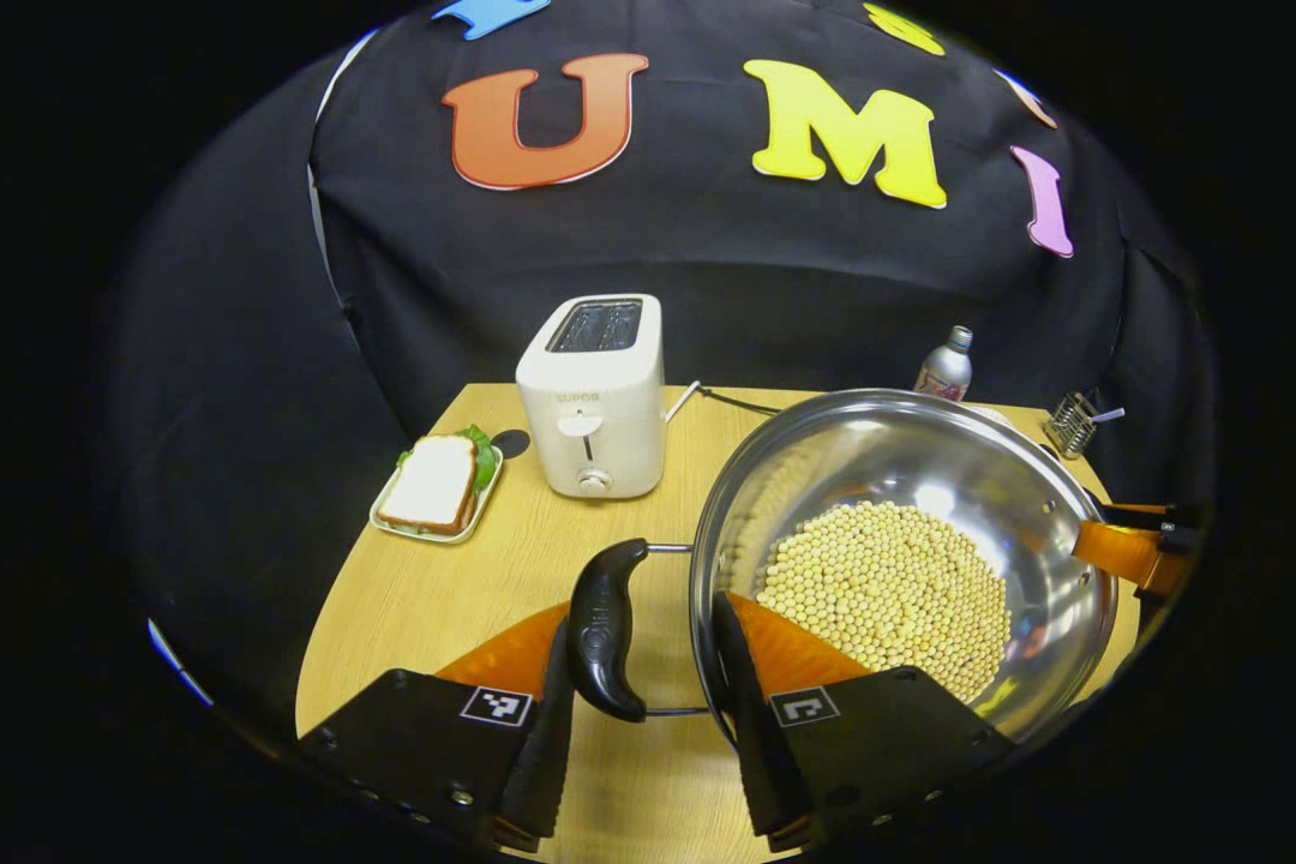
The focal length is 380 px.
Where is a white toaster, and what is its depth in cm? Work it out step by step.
Position in the image: (588, 370)
Edges: (521, 398), (662, 395)
Size in pixels = √((662 − 521)² + (398 − 395)²) = 141 px
True size ≈ 11.4 cm
Distance = focal length × true size / size in pixels = 380 × 11.4 / 141 = 30.7 cm
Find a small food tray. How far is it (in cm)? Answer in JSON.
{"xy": [396, 529], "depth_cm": 31.1}
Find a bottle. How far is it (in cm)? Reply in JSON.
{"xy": [946, 370], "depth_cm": 32.5}
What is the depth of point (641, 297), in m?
0.425
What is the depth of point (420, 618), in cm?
25.3
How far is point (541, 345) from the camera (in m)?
0.329
